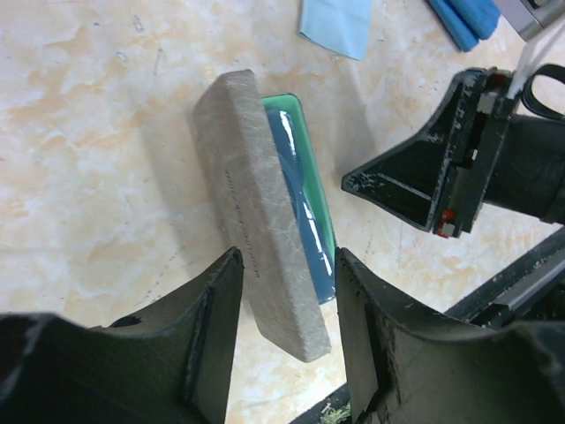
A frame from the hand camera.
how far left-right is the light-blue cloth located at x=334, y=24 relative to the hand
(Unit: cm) 3.7cm to the right
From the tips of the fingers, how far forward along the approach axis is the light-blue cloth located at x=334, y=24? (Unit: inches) About 9.0in
